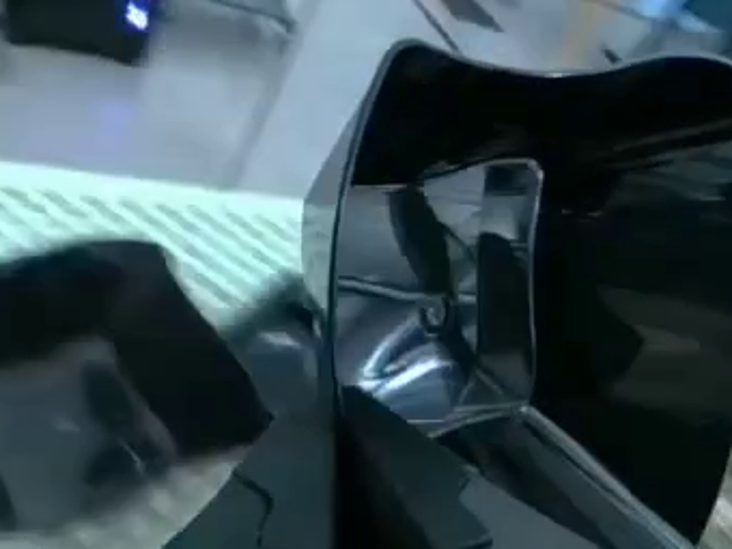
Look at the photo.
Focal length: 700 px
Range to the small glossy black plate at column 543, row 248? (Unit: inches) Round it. 7 inches
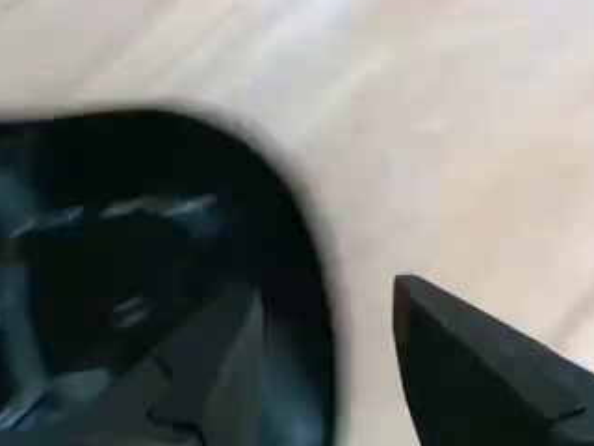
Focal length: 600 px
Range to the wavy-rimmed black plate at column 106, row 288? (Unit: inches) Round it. 5 inches
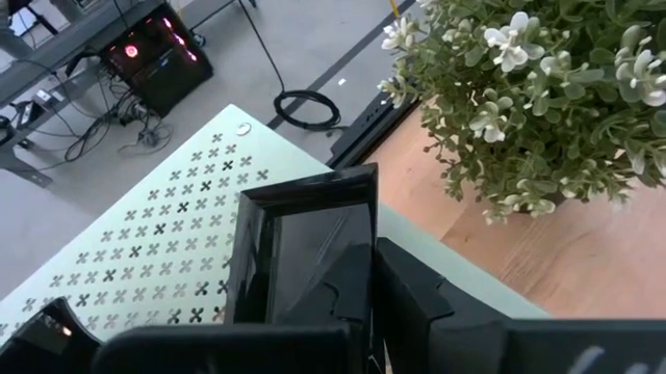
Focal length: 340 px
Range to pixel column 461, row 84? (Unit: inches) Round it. 7 inches
